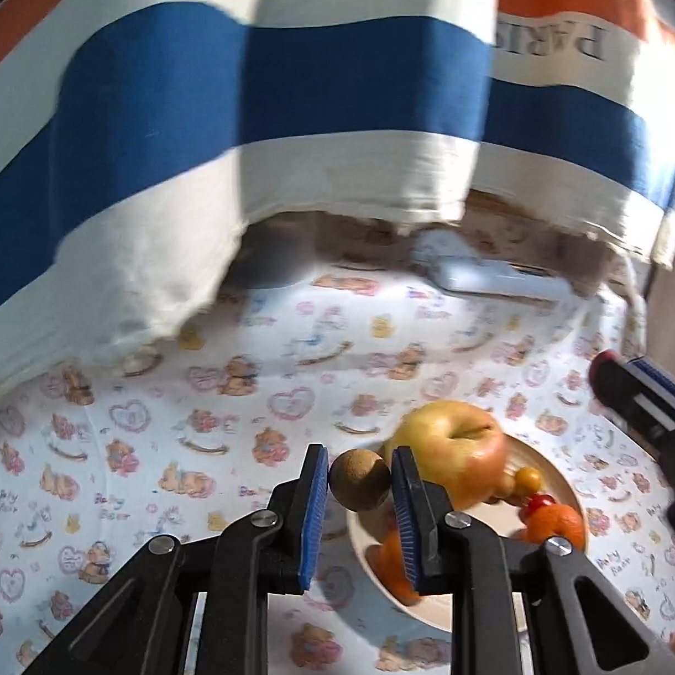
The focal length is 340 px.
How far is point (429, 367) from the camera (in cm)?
28.3
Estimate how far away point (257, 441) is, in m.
0.265
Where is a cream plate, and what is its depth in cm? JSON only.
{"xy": [364, 525], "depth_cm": 21.9}
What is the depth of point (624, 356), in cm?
37.1
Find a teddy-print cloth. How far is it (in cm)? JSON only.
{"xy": [177, 416], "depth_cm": 23.2}
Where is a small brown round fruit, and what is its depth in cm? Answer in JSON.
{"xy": [358, 472], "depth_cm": 11.5}
